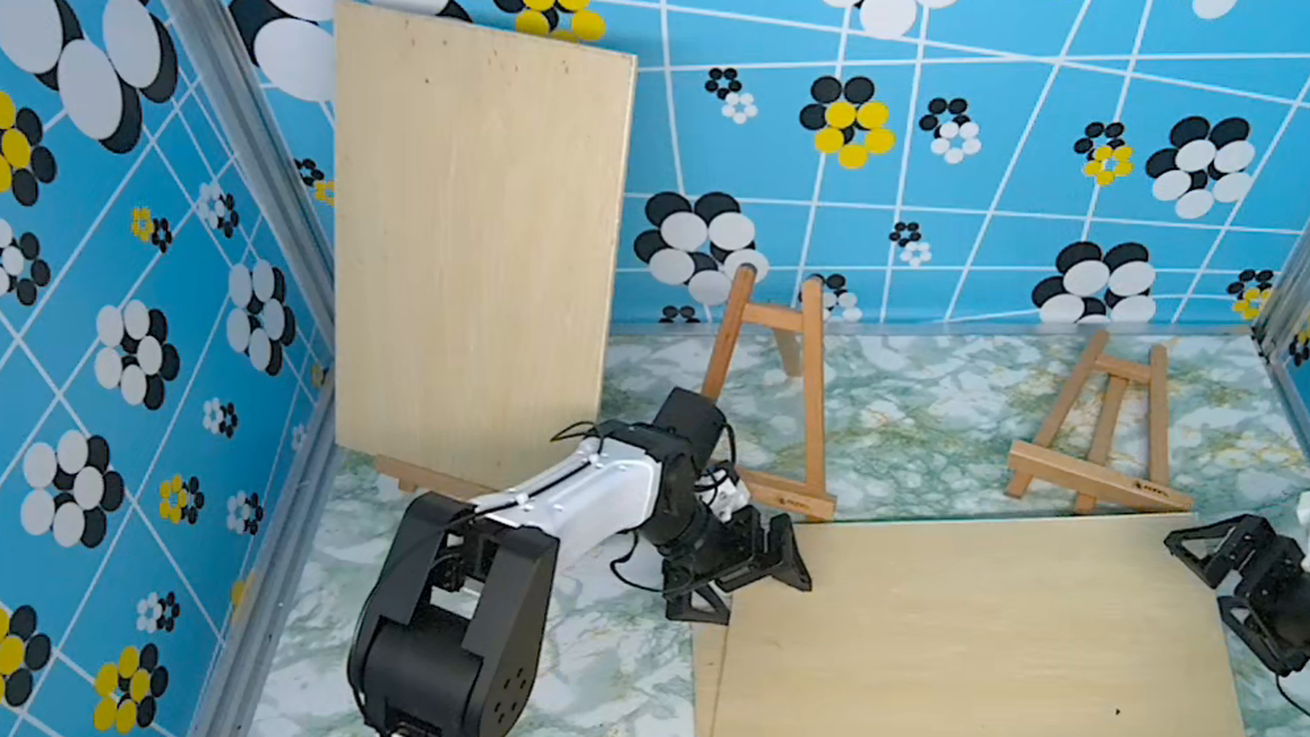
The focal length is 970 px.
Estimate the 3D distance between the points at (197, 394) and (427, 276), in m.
0.262
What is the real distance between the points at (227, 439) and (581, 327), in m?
0.423
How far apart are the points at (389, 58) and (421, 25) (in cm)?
4.4
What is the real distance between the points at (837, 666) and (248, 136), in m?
0.812
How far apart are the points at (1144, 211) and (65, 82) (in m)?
1.068
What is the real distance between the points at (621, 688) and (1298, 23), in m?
0.931
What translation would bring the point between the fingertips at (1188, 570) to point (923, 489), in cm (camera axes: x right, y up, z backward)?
-19.3, 5.4, -22.6
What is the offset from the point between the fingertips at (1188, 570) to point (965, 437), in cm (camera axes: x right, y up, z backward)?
-13.7, 11.2, -26.7
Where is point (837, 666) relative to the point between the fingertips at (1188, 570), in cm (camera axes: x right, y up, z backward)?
-30.1, -10.6, -8.4
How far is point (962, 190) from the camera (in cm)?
111.8
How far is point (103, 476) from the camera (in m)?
0.821
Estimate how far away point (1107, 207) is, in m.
1.133
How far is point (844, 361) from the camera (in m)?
1.203
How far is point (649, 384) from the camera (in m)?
1.178
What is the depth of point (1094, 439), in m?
1.121
